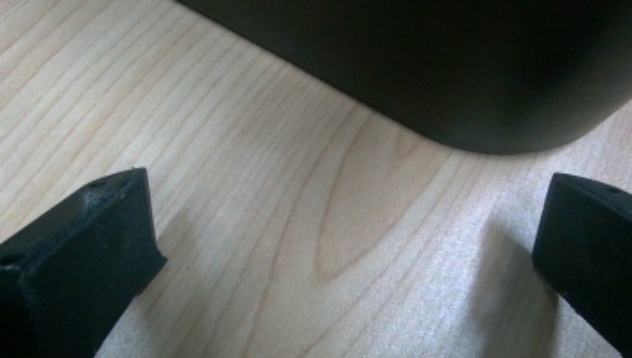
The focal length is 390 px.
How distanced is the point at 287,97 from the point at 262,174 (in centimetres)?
2.6

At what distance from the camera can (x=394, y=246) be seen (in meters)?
0.10

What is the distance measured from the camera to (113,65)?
4.60 inches

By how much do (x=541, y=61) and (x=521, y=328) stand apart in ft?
0.19

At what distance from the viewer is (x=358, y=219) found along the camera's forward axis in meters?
0.10

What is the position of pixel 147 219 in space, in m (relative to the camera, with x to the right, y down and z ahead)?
(-0.034, 0.008, 0.079)

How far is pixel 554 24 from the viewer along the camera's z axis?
0.07 m

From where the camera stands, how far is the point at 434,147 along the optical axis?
0.11 metres

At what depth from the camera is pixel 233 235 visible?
0.10 meters

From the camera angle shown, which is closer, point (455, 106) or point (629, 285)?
point (629, 285)

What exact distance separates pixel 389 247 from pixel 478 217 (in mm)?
25

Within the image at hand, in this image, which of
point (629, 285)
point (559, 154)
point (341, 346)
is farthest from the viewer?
point (559, 154)

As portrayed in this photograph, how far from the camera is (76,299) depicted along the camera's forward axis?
6.0 cm

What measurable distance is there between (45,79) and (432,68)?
0.11 meters

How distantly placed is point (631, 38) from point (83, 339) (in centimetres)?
10.4

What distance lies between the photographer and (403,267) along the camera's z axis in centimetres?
9.4

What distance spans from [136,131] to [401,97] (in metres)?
0.07

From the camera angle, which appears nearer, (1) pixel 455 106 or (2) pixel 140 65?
(1) pixel 455 106

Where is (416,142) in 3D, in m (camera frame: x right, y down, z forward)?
(0.028, -0.010, 0.108)

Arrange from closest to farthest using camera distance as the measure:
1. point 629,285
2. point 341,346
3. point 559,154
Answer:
point 629,285 → point 341,346 → point 559,154

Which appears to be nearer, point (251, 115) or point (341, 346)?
point (341, 346)

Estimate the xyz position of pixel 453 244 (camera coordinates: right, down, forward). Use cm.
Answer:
(3.4, 1.6, 9.7)

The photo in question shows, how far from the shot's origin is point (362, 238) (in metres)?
0.10
